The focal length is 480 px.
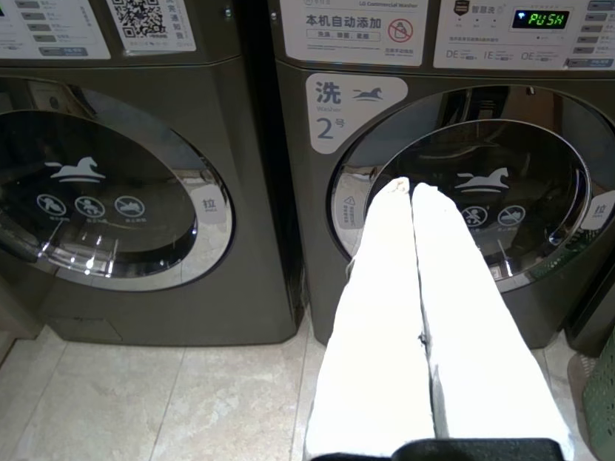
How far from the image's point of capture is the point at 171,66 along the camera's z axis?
736mm

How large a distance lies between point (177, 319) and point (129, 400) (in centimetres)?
26.1

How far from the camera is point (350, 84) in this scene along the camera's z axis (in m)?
0.72

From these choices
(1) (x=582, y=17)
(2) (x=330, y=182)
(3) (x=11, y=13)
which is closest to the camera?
(1) (x=582, y=17)

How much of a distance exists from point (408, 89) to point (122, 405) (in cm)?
109.4

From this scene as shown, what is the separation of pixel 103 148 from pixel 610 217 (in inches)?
36.76

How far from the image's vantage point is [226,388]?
1.32 m

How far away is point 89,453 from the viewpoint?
1251 millimetres

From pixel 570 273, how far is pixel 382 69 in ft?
2.17

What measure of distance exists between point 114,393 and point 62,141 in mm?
747

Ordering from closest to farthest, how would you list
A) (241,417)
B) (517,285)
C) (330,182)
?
(330,182) < (517,285) < (241,417)

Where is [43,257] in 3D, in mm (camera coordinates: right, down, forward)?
(-555, 58, 1109)

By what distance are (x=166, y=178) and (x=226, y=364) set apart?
637 millimetres

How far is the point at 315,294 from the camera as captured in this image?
117.7 centimetres

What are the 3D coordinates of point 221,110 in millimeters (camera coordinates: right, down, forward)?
(-133, -189, 796)

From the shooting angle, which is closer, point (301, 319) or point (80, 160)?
point (80, 160)

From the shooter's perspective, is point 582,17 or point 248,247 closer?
point 582,17

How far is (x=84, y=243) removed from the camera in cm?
108.1

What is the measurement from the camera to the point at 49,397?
4.462ft

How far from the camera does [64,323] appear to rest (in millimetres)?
1365

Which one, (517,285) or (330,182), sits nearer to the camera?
(330,182)

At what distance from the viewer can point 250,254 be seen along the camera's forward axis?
1.08 m

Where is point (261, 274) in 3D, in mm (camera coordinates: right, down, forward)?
(-101, 101, 1139)
